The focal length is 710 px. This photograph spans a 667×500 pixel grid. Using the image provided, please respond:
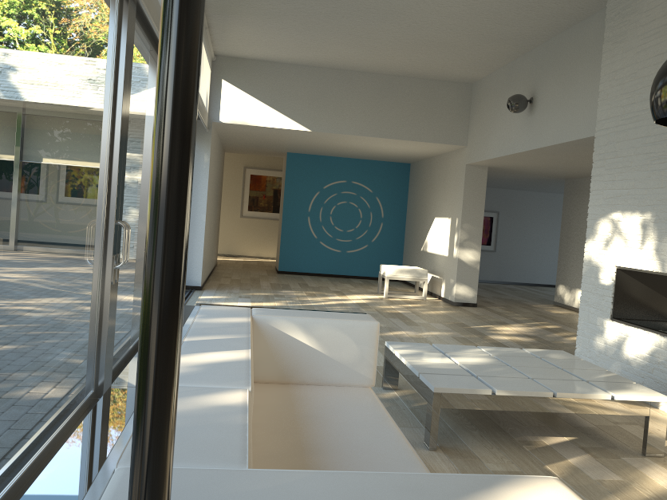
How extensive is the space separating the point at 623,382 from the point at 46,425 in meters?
2.88

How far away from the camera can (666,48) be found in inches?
186

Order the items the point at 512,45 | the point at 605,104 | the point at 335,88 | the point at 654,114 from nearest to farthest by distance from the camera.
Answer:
the point at 654,114
the point at 605,104
the point at 512,45
the point at 335,88

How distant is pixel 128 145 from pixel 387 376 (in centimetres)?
211

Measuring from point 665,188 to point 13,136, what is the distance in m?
4.05

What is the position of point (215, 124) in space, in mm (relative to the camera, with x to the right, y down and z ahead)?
(-1556, -1670, 9415)

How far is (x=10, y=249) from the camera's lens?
210 cm

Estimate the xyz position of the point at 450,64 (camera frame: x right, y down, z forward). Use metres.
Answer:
(1.42, -2.26, 8.54)

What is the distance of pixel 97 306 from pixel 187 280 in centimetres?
592

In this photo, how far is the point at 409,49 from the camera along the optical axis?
7973 mm

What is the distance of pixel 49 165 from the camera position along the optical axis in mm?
2432

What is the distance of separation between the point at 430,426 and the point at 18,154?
2.19 meters

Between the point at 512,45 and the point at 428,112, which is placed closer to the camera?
the point at 512,45

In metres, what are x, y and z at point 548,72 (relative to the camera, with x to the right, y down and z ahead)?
(2.17, -1.80, 7.06)

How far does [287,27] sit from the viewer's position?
24.6 feet

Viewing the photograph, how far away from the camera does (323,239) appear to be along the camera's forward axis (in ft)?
42.3

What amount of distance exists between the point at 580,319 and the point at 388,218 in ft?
24.6

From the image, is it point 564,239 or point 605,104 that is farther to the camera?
point 564,239

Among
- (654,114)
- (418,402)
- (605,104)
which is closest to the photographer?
(654,114)

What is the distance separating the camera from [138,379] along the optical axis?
429 mm

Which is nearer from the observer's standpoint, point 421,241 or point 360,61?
point 360,61

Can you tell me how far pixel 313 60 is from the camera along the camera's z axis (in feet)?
29.4

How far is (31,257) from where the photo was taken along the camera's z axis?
7.55 feet
